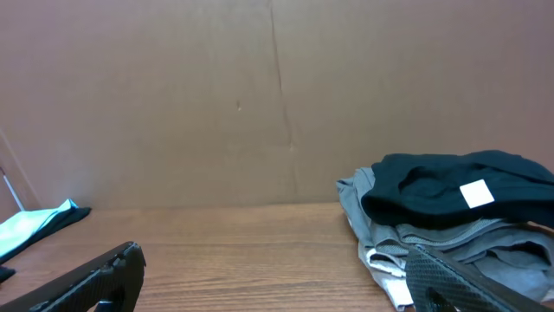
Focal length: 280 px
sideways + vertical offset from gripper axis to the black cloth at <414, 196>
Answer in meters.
Right 0.178m; down 0.126m.
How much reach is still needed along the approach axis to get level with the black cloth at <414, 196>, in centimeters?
23.4cm.
